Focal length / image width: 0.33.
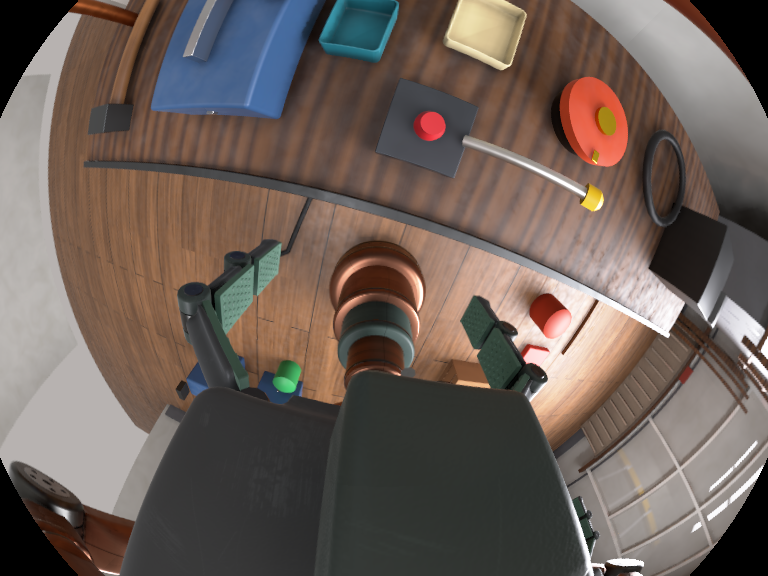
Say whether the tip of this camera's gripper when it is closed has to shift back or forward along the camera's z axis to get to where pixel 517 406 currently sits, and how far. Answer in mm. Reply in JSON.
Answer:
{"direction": "back", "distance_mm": 139}

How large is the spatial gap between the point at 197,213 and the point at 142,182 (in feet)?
2.038

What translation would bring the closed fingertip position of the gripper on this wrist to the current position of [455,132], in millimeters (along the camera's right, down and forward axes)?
(114, -235, 154)

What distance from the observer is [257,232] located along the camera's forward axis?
4.342ft

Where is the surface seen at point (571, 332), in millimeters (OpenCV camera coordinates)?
(1595, 379, 1720)

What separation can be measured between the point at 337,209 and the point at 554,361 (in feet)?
7.151

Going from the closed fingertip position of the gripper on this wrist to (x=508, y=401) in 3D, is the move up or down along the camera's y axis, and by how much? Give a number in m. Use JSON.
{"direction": "down", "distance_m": 0.021}

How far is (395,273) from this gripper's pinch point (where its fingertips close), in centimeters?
101.6

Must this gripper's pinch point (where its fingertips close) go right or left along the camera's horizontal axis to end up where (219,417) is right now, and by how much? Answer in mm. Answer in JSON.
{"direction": "left", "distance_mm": 26}

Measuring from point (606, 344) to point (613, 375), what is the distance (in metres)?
0.859

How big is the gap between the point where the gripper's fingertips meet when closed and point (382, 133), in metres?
0.276

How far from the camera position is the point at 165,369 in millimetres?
1950

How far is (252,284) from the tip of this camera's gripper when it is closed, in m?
0.082

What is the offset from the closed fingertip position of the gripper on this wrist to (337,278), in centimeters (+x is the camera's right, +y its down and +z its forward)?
(-22.9, -4.5, 108.3)

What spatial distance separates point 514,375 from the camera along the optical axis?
11.5 cm

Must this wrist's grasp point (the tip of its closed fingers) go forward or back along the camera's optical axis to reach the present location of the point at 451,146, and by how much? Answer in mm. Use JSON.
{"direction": "forward", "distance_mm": 165}

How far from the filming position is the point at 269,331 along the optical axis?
1656mm

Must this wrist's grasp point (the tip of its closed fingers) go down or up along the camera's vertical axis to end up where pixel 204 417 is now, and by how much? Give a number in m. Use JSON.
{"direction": "down", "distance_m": 0.027}

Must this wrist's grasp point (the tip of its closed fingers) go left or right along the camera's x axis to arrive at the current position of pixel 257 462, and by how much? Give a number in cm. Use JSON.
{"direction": "left", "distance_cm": 1.7}

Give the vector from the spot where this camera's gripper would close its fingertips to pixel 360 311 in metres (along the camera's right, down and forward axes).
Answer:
(-0.084, 0.092, 0.783)
